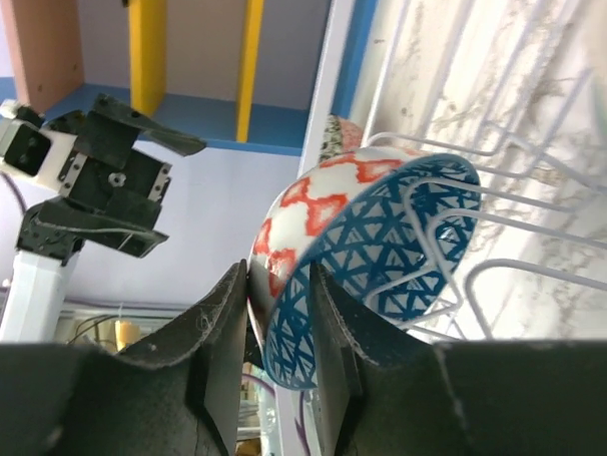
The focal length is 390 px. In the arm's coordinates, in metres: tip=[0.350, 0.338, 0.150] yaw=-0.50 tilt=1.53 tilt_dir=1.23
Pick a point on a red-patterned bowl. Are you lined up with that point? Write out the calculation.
Red-patterned bowl: pixel (367, 246)
Where the gripper would land if lowered vertically: (579, 296)
Gap right in the image ≈ -0.012 m
Gap up in the image ≈ 0.022 m
Image right, in the arm's axes = (cos(yaw), sin(yaw)) = (cos(-0.50), sin(-0.50)) = (0.878, -0.479)
Image up, in the arm's axes = (-sin(yaw), cos(yaw)) = (0.479, 0.878)
Move = gap right · image right + gap up · image up = -0.012 · (0.878, -0.479) + 0.022 · (0.479, 0.878) = (0.000, 0.025) m
Target = tip + move = (0.350, 0.338) + (0.000, 0.025) = (0.350, 0.363) m
Length of the move = √(0.000² + 0.025²) = 0.025 m
Lined up (within 0.02 m)? 0.025 ≥ 0.02, so no
